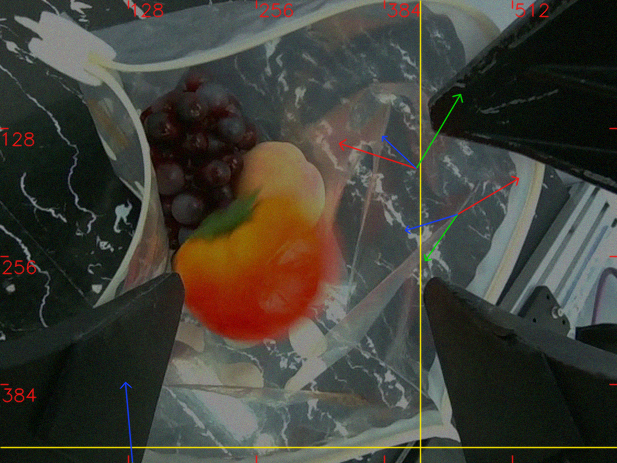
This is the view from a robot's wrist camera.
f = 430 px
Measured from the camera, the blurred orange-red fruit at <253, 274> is 20.9 cm away.
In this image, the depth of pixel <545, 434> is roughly 7.2 cm.
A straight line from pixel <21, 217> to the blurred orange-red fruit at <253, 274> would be 17.3 cm long.
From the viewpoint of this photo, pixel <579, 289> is 54.9 cm away.
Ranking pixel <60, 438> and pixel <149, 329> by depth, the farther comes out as pixel <149, 329>.
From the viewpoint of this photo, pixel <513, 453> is 8.4 cm away.
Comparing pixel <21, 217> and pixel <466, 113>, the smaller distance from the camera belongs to pixel <466, 113>.
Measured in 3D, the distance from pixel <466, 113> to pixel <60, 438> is 12.6 cm.
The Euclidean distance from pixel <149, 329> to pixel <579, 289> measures 58.7 cm.
